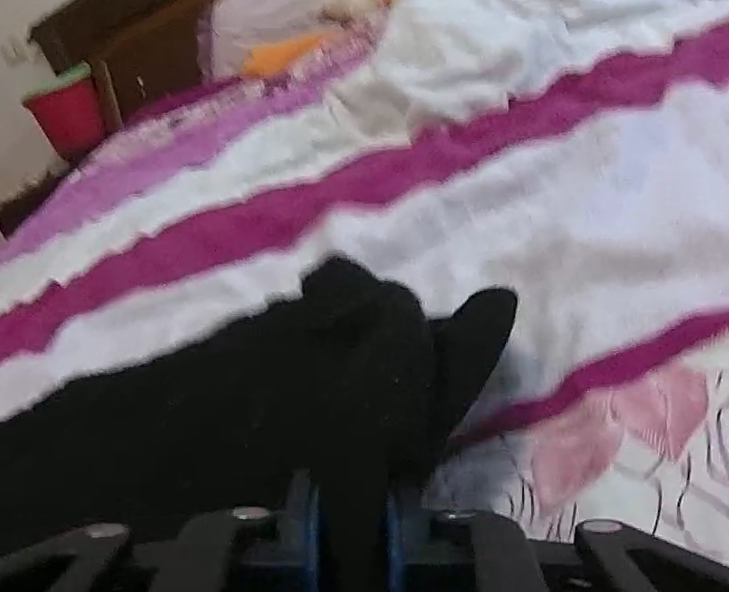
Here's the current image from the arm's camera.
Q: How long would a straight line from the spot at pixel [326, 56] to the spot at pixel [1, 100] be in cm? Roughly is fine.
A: 160
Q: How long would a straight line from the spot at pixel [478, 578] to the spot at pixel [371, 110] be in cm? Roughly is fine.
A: 60
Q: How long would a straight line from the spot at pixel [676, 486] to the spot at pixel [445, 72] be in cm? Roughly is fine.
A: 49
